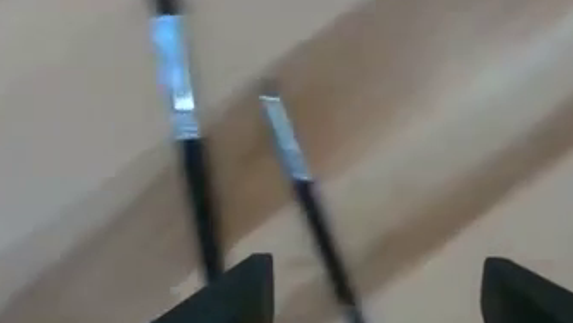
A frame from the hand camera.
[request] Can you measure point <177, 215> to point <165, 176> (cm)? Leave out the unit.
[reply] 1.4
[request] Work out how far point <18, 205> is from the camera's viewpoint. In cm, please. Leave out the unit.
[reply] 19.3
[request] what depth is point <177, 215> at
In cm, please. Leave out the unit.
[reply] 19.4
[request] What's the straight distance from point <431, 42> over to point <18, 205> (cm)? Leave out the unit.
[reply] 15.1
